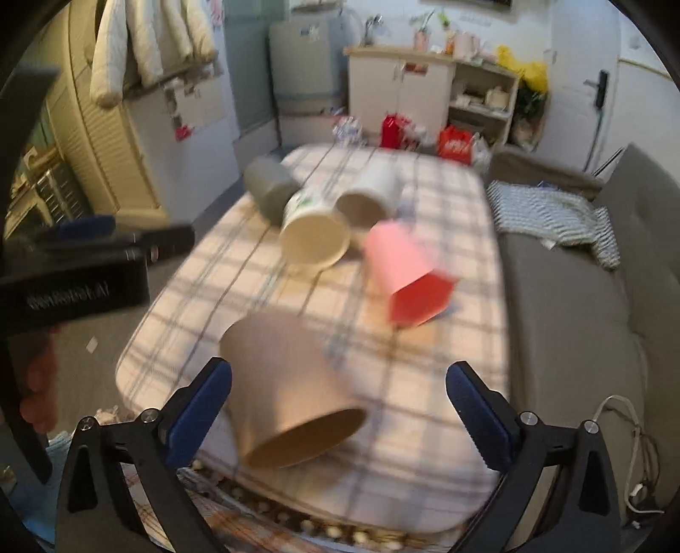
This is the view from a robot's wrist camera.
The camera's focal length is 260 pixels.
Question: Seen from the camera, which is farther off, the spot at <363, 440> or the spot at <478, 292>? Reply in plain English.
Answer: It's the spot at <478, 292>.

Question: Seen from the camera, which is farther off, the spot at <537, 365> or the spot at <264, 352>? Reply in plain English.
Answer: It's the spot at <537, 365>.

Question: Seen from the camera, which is farther off, the spot at <522, 327> or the spot at <300, 340>? Reply in plain English.
Answer: It's the spot at <522, 327>.

Question: Give the depth of the spot at <222, 114> relative to the camera. [m] Reply in plain English.
Answer: It's 1.197 m away.

